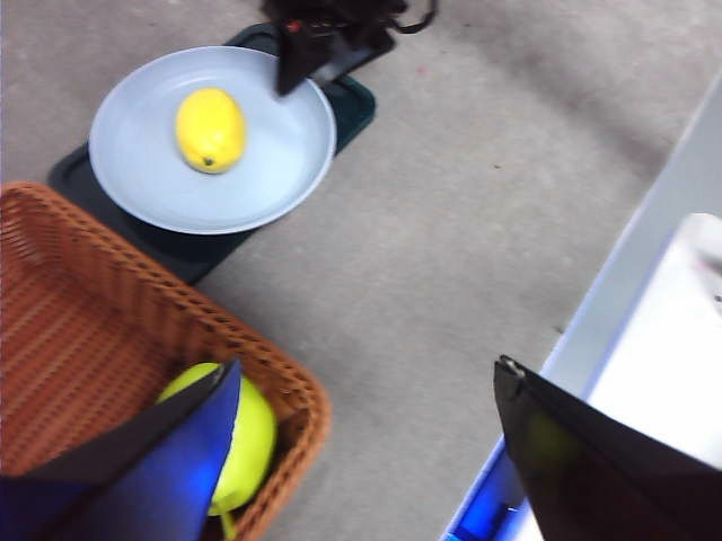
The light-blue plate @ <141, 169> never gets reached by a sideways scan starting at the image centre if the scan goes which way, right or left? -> Right
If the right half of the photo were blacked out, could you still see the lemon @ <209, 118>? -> Yes
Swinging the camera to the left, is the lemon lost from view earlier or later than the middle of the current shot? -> Later
